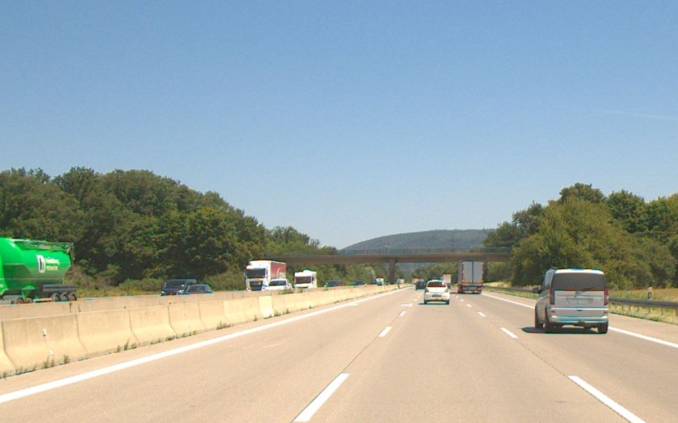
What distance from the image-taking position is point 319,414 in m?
12.3

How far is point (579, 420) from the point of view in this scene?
11547mm

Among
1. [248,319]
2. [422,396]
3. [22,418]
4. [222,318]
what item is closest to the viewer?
[22,418]

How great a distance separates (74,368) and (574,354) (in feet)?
33.2

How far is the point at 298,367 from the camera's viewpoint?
1901 centimetres

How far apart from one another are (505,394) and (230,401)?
3700 mm

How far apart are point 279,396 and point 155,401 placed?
5.26 ft

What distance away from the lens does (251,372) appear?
58.6ft

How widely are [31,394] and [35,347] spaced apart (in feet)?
13.3

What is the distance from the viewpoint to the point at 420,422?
38.3 ft

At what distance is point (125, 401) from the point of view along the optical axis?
45.0ft

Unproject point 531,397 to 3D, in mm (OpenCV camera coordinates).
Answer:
(2575, 2386, 13992)

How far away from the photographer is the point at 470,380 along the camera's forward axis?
16.5m

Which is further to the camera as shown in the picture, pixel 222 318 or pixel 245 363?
pixel 222 318

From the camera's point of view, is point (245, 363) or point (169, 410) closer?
point (169, 410)

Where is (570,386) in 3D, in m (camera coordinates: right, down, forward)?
(3.41, 2.47, 15.34)

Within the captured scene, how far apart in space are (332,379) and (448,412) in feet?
14.6

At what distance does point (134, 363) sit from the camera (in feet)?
65.1

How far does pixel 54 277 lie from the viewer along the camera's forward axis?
57129mm

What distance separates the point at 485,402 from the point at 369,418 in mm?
2052

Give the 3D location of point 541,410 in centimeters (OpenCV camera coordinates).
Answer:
(240, 227, 1240)

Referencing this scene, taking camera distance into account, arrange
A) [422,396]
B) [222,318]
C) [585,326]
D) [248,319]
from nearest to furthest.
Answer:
[422,396] < [585,326] < [222,318] < [248,319]
